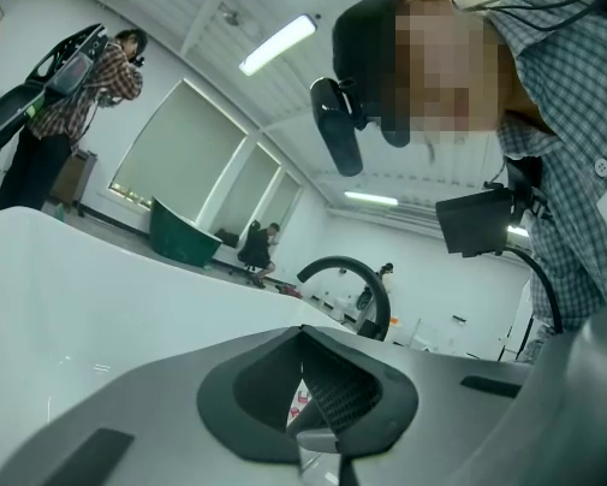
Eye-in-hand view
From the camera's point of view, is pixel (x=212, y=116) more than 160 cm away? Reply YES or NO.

YES

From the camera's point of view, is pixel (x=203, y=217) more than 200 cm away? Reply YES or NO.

YES

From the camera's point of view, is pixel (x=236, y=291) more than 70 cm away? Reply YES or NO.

YES

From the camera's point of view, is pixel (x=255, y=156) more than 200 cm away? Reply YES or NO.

YES

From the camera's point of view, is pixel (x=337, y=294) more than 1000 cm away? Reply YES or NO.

NO

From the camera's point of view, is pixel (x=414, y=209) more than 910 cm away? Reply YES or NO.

NO

